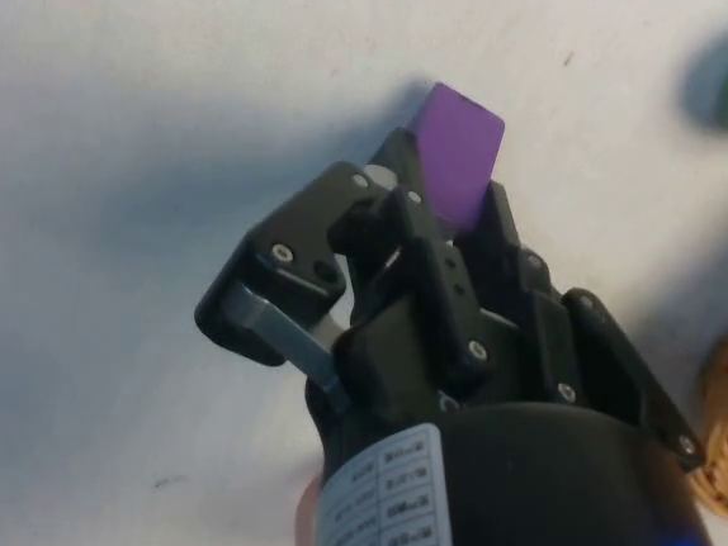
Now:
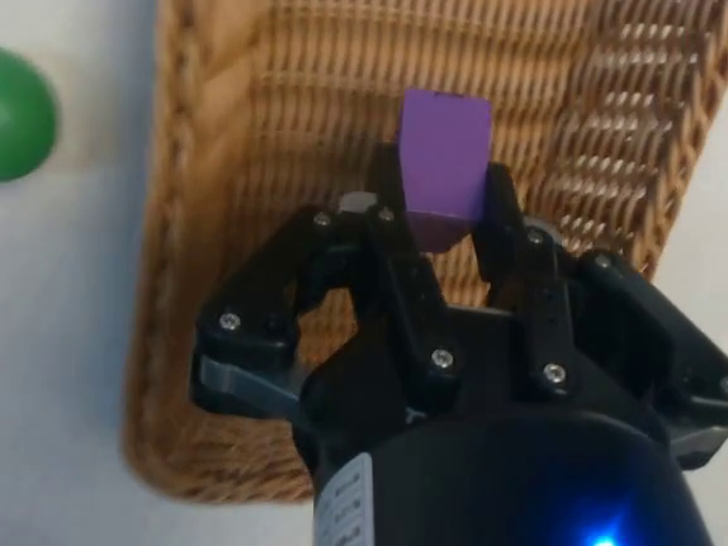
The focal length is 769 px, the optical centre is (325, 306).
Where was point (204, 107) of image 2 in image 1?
out of view
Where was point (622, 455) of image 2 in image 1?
on the gripper
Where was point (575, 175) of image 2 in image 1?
out of view
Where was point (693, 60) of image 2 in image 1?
out of view
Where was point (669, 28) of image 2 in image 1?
out of view
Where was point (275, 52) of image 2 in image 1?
out of view
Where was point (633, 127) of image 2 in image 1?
out of view
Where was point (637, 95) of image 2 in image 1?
out of view
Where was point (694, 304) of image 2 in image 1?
out of view
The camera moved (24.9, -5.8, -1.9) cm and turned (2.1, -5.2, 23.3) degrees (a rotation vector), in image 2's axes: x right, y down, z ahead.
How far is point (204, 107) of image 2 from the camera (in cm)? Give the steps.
Match in image 1: out of view, so can't triangulate
Depth by eye ≈ 24.5 cm
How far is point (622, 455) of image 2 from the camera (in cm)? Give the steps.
Match in image 1: it moves with the camera, so can't triangulate
Depth by eye ≈ 11.6 cm
